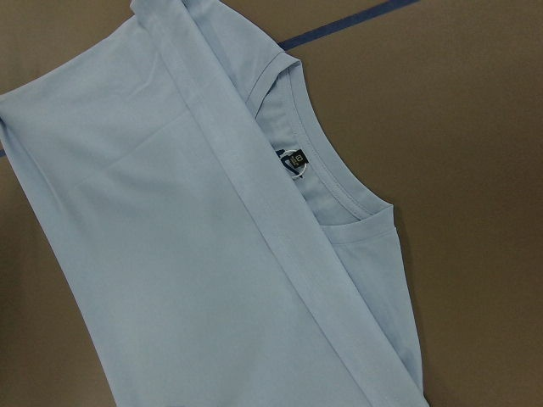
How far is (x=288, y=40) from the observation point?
37.3 cm

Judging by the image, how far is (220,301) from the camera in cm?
37.4

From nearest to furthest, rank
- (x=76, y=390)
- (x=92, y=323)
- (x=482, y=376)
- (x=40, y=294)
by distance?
(x=482, y=376)
(x=92, y=323)
(x=76, y=390)
(x=40, y=294)

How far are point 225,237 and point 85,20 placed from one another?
33.9cm

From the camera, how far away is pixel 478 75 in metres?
0.309

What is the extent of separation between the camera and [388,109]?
0.335 m

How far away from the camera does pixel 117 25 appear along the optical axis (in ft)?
1.523

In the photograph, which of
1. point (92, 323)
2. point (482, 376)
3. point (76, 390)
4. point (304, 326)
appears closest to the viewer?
point (482, 376)

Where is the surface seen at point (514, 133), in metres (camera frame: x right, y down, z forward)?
(0.183, -0.052, 0.297)

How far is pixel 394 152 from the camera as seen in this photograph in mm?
331

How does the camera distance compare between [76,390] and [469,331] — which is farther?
[76,390]

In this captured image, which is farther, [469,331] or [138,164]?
[138,164]

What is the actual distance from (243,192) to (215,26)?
0.585 ft

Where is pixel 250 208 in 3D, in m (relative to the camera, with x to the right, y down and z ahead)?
(-0.021, 0.006, 0.369)

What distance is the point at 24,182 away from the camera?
0.456 m

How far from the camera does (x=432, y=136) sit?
0.320 metres

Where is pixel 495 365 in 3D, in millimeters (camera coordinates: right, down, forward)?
(166, 122, 292)

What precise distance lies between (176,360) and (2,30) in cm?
52.1

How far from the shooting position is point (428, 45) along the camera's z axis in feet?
1.068

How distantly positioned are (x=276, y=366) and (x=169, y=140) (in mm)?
247

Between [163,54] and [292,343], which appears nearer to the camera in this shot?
[292,343]

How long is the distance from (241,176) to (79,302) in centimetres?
23.0

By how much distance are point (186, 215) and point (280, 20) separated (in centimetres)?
21.2
